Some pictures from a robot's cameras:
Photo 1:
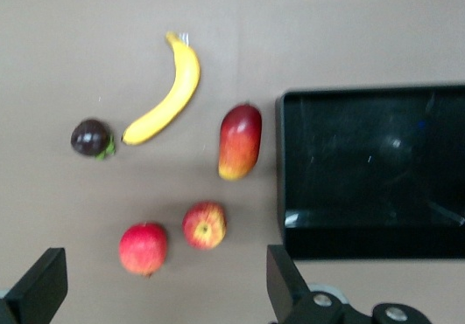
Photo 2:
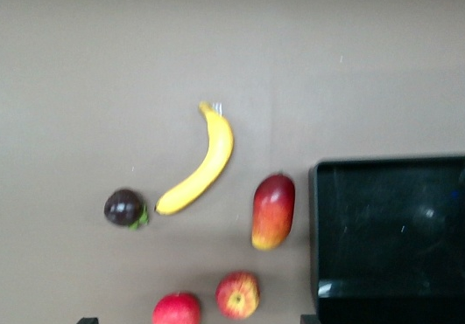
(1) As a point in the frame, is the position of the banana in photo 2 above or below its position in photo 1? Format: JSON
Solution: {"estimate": "below"}
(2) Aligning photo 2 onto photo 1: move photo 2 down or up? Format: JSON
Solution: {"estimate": "up"}
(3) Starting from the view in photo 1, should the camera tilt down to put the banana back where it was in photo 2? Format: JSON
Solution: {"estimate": "no"}
